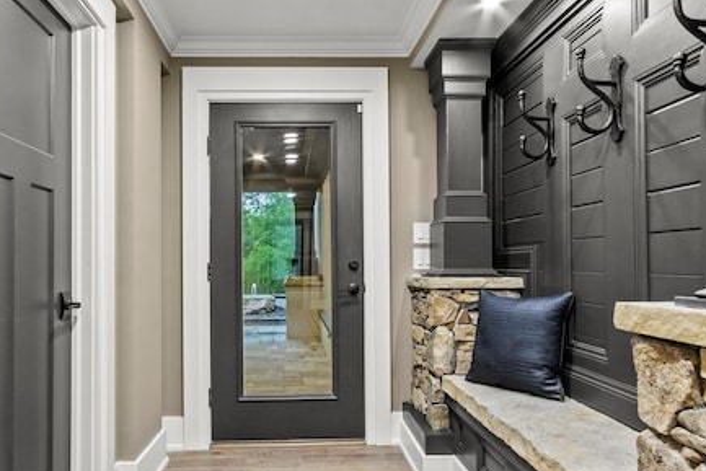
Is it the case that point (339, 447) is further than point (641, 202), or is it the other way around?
point (339, 447)

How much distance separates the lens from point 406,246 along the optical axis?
3.22 m

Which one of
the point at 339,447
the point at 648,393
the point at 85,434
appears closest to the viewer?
the point at 648,393

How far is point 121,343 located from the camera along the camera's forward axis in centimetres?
227

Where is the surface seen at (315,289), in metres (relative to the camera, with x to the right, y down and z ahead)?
(-0.24, 0.34, 3.23)

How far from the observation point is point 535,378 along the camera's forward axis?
218cm

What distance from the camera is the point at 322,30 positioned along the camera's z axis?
118 inches

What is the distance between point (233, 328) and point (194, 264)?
0.45 meters

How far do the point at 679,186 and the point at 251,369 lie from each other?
2352mm

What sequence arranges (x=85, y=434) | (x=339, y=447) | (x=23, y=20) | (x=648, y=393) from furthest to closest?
1. (x=339, y=447)
2. (x=85, y=434)
3. (x=23, y=20)
4. (x=648, y=393)

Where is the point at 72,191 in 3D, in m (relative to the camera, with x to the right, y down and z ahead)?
(-1.12, -0.18, 2.00)

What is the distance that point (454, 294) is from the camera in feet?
8.85

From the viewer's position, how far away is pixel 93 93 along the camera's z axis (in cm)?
207

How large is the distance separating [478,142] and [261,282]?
1481mm

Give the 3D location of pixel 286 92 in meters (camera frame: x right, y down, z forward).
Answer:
(-0.41, -0.85, 3.15)

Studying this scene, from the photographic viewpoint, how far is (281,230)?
126 inches

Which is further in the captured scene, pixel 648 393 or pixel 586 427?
pixel 586 427

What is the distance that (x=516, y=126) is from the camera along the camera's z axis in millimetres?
2824

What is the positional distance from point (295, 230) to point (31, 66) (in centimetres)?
177

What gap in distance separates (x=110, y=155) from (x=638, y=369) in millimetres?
2009

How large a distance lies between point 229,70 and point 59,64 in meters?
1.28

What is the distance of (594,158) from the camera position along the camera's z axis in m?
2.11

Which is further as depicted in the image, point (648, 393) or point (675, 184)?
point (675, 184)
